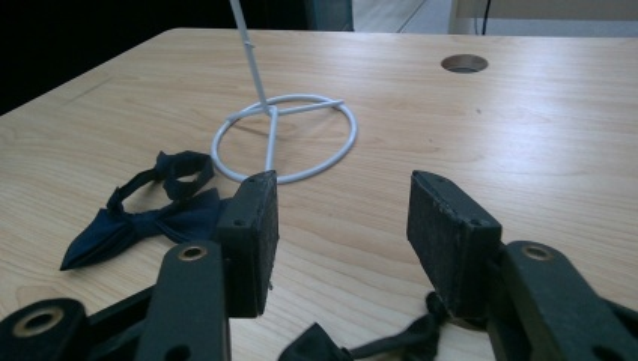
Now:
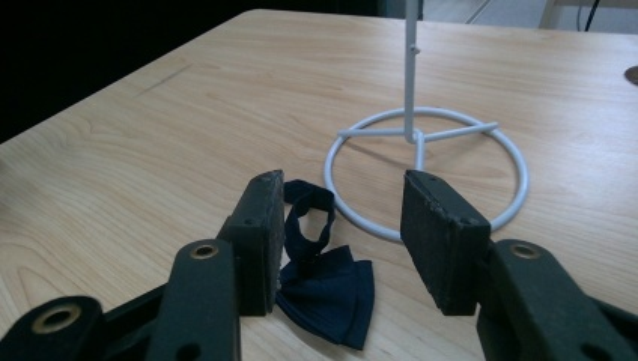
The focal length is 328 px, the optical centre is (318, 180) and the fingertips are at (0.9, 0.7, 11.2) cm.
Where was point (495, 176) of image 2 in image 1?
[336, 136]
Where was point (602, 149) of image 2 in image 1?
[412, 112]
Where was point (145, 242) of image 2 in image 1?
[63, 211]
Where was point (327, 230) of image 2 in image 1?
[202, 182]
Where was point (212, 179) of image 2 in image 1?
[123, 161]
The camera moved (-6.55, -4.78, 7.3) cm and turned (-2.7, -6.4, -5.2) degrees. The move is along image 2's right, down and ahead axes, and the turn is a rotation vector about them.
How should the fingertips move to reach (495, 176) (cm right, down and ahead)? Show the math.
Match in image 1: (336, 136)
Lens distortion: small
Without the rotation = (336, 136) rotated by (2.7, 6.4, 5.2) degrees = (378, 123)
Parallax in x = 378 − 495 = -117 px
Pixels from centre = 378 − 318 = 60 px
Depth = (focal length × move right − pixels from centre × move ahead) / parallax = (328 × (-6.55) − 60 × 7.3) / (-117) = (-2148.4 − 438) / (-117) = -2586.4 / (-117) = 22.1 cm
Right of the camera = (x − centre x) × depth / focal length = (495 − 318) × 22.1 / 328 = 11.9 cm
Down from the camera = (y − centre y) × depth / focal length = (176 − 180) × 22.1 / 328 = -0.3 cm
From the fingertips = (right, down, depth) − fingertips = (11.9, -0.3, 22.1) − (0.9, 0.7, 11.2) = (11.0, -1.0, 10.9) cm
Is that point where the fingertips would close? no
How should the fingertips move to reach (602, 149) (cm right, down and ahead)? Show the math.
Match in image 1: (412, 112)
Lens distortion: small
Without the rotation = (412, 112) rotated by (2.7, 6.4, 5.2) degrees = (461, 104)
Parallax in x = 461 − 602 = -141 px
Pixels from centre = 461 − 318 = 143 px
Depth = (focal length × move right − pixels from centre × move ahead) / parallax = (328 × (-6.55) − 143 × 7.3) / (-141) = (-2148.4 − 1043.9) / (-141) = -3192.3 / (-141) = 22.6 cm
Right of the camera ≈ 19.8 cm
Down from the camera ≈ -2.1 cm
From the fingertips = (right, down, depth) − fingertips = (19.8, -2.1, 22.6) − (0.9, 0.7, 11.2) = (18.9, -2.8, 11.4) cm
Is that point where the fingertips would close? no
